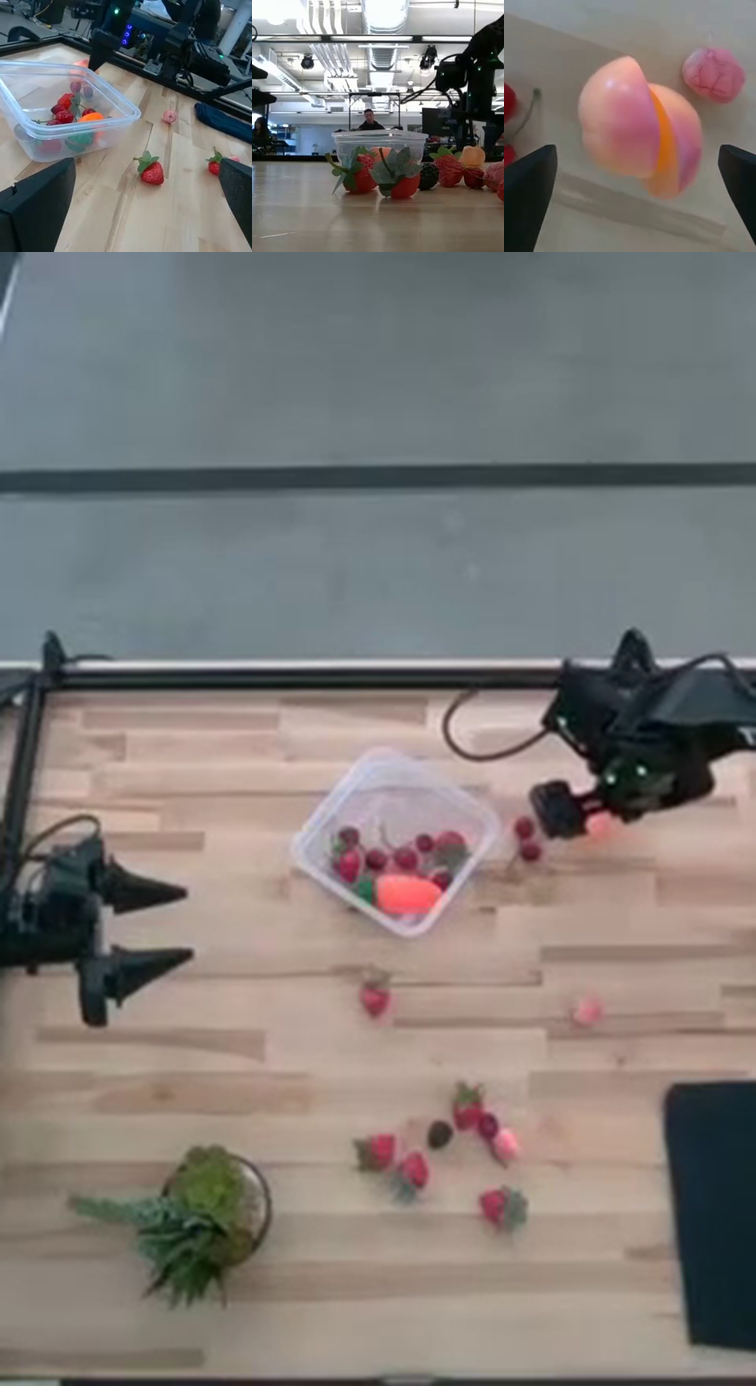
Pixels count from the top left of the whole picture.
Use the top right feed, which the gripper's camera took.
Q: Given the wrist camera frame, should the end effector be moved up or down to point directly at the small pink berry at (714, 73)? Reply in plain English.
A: Up from the camera's view.
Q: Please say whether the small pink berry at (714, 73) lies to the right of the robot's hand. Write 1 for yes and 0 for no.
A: 1
